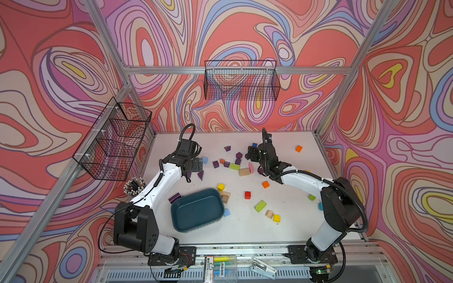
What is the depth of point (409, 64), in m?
0.628
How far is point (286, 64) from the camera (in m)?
0.916
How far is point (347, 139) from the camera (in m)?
0.961
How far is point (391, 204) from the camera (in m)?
0.701
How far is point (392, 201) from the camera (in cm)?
69.9
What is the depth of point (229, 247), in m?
0.780
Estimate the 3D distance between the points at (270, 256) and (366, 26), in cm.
111.7
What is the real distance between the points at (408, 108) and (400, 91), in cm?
7.7
